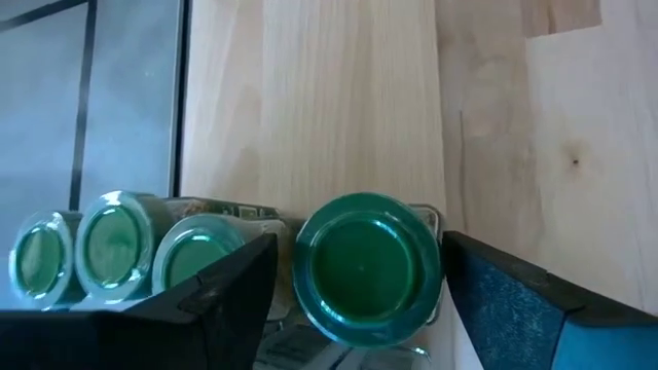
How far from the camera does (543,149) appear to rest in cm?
21.6

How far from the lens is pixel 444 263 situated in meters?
0.108

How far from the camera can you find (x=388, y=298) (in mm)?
92

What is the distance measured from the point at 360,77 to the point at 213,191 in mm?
135

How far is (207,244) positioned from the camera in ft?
0.377

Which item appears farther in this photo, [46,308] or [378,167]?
[378,167]

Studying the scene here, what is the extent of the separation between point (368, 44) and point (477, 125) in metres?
0.094

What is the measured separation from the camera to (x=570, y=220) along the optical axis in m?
0.206

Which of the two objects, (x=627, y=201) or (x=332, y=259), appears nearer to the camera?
(x=332, y=259)

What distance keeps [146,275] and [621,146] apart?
266mm

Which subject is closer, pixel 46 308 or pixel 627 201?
pixel 46 308

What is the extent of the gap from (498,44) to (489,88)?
0.033 m

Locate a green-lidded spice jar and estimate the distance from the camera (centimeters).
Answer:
(367,261), 9.5 centimeters

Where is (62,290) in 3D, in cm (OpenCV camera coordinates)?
(-11.4, 4.4, 13.9)

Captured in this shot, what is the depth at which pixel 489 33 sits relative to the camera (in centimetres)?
23.7

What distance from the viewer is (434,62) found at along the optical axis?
204 mm

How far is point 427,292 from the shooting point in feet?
0.300

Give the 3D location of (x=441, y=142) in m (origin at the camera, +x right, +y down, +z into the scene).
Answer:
(0.065, -0.027, 0.197)
